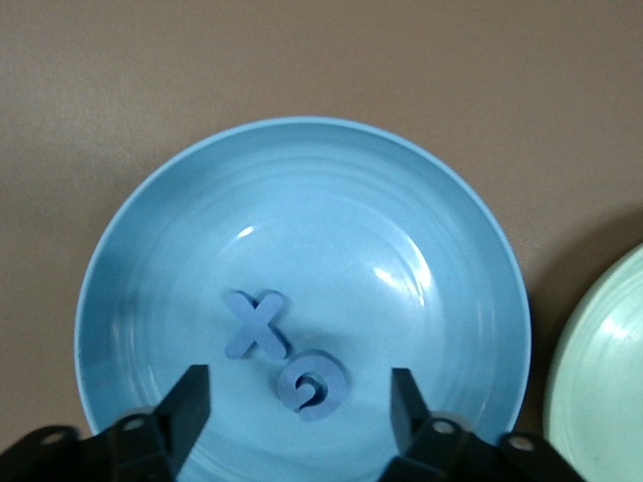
the blue plate at pixel (389, 263) left-right relation to gripper = Right.
the green plate at pixel (595, 391) sideways distance from gripper = Right: 14.3 centimeters.
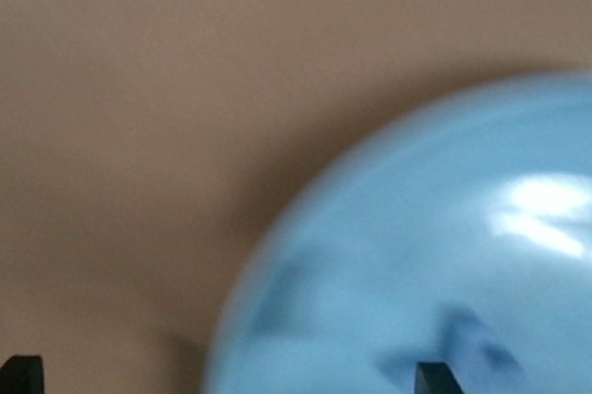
the blue plate at pixel (566, 238) left-right relation to gripper = Right.
